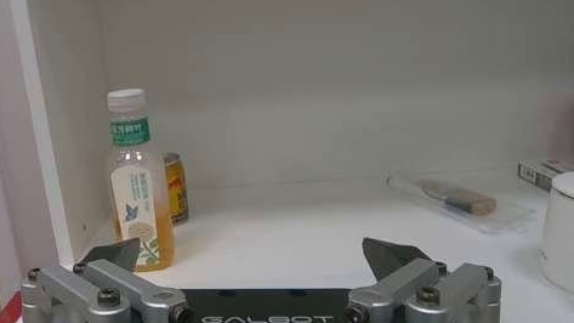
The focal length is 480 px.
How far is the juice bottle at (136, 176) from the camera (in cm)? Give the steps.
True size: about 20.2 cm
Edges: (126, 90), (148, 270)
Size in the image = sqrt((148 - 126)^2 + (270 - 90)^2) = 181 px
Depth = focal length * true size / size in the image = 480 * 20.2 / 181 = 53.6 cm
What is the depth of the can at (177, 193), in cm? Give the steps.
True size: about 9.6 cm
Edges: (173, 153), (181, 222)
Size in the image = sqrt((181 - 173)^2 + (222 - 153)^2) = 69 px
Depth = focal length * true size / size in the image = 480 * 9.6 / 69 = 66.8 cm
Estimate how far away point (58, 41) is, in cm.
57.1
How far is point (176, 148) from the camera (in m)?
0.78
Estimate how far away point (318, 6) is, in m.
0.71
